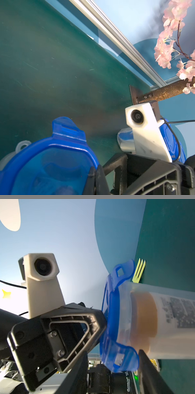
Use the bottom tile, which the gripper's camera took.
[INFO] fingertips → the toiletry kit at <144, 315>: 44 millimeters
